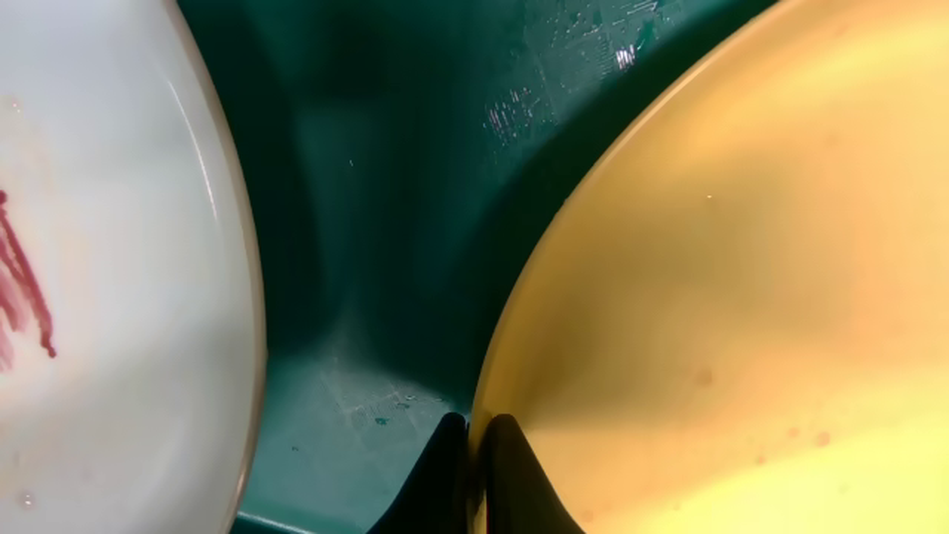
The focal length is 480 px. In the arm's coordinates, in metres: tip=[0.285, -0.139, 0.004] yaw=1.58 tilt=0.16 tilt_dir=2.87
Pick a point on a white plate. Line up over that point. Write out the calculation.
White plate: pixel (103, 267)
Going straight down, the gripper lands at: (471, 413)
Error right in the picture ~ -0.064 m
Error up in the picture ~ 0.037 m
Picture right, in the arm's axes = (cos(yaw), sin(yaw)) = (cos(1.58), sin(1.58)) = (-0.009, 1.000)
Picture up, in the arm's axes = (-sin(yaw), cos(yaw)) = (-1.000, -0.009)
Move = error right * picture right + error up * picture up = -0.064 * (-0.009, 1.000) + 0.037 * (-1.000, -0.009) = (-0.036, -0.064) m
Target = tip + move = (0.285, -0.139) + (-0.036, -0.064) = (0.249, -0.203) m
Length of the move = sqrt((-0.036)**2 + (-0.064)**2) = 0.073 m
Lined up to begin with (within 0.02 m)? 0.073 >= 0.02, so no
